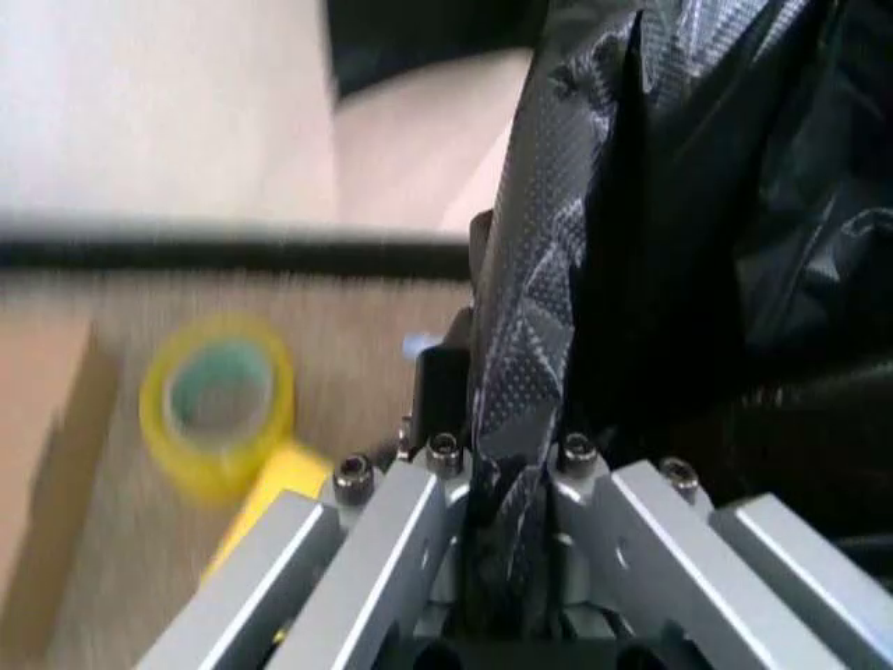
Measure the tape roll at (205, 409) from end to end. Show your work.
True size ≈ 12.4 cm
Edge pixels: (140, 409), (293, 409)
Size in the image = 293 − 140 = 153 px
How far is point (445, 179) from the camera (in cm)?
48.2
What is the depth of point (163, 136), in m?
0.398
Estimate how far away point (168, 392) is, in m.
0.386
